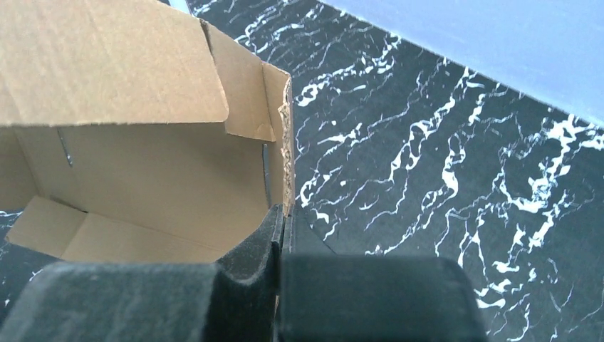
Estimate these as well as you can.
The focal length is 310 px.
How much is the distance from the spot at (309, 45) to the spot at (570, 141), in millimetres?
My estimate is 372 millimetres.
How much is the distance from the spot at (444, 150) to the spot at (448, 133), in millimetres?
My estimate is 27 millimetres.
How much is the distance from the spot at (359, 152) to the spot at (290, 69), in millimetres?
My estimate is 181 millimetres.
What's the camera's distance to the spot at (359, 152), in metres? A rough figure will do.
Estimated at 0.38 metres.
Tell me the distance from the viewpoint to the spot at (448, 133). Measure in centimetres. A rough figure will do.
I'd estimate 38 centimetres.
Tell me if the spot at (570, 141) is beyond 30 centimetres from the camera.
Yes.
